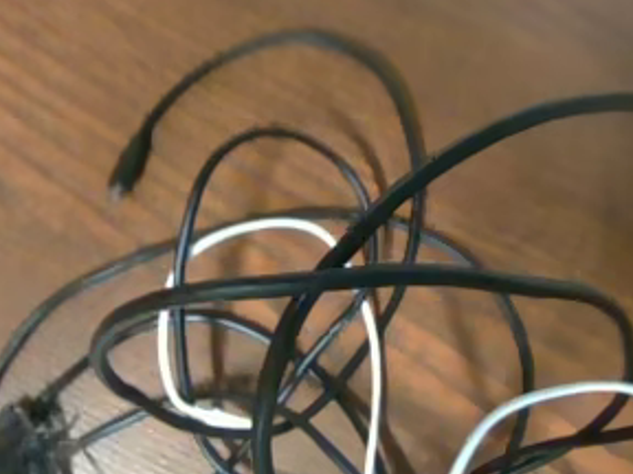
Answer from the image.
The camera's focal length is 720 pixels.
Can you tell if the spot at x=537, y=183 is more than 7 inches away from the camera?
Yes.

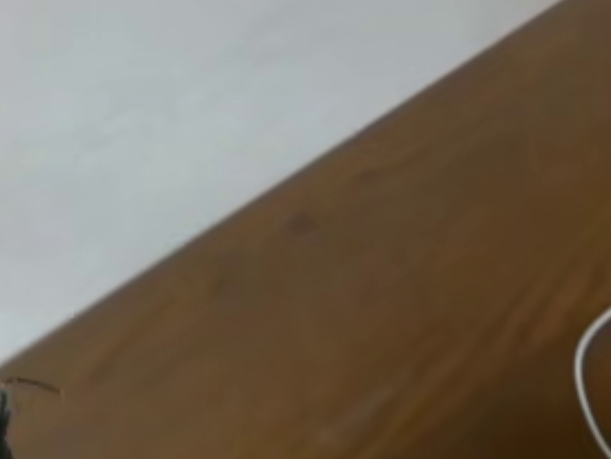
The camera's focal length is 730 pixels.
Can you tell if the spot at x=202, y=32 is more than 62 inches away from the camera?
No.

